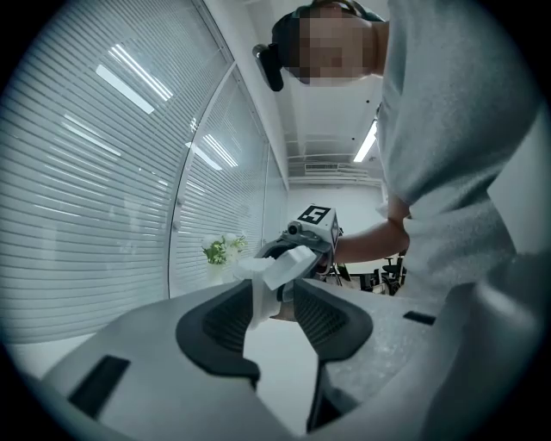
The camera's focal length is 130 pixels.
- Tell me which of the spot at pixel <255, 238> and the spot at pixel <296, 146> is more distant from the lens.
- the spot at pixel <296, 146>
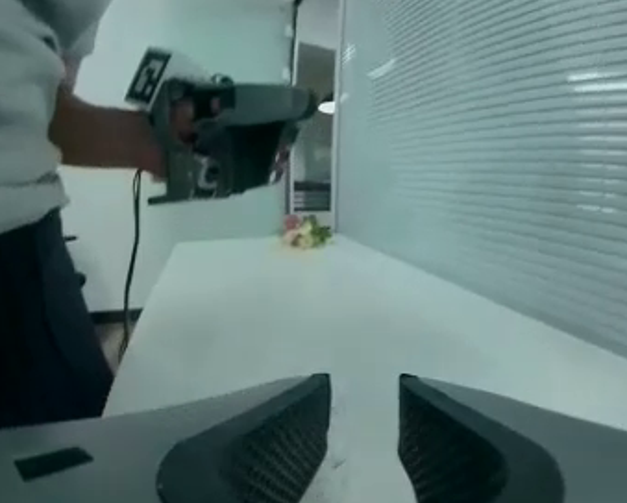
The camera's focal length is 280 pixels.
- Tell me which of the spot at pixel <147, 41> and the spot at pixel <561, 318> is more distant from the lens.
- the spot at pixel <147, 41>
